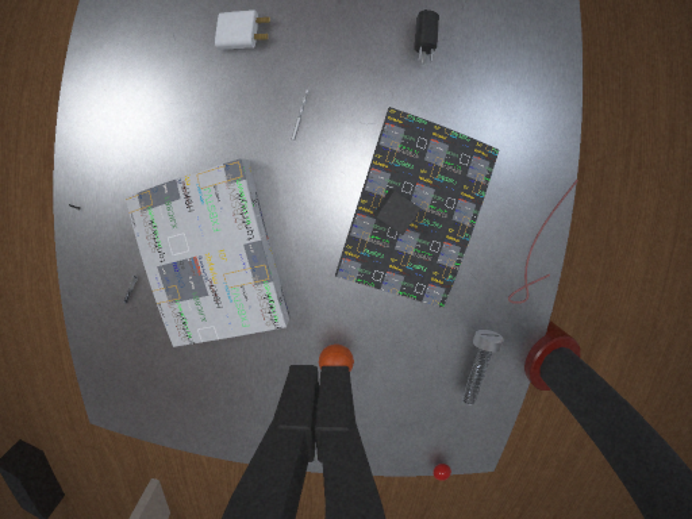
How far into the scene is pixel column 158, row 510, counting from the camera in m? Answer in JSON. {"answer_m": 1.594}
Find the distance between the ball at column 335, row 356 and the camera. In m, please. Answer in JSON. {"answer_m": 0.400}
Is the bolt at column 485, row 348 in excess of 0.86 m from the lens? Answer in JSON. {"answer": false}
What's the depth to the box at column 208, row 256 in m? Answer in JSON. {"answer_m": 0.375}
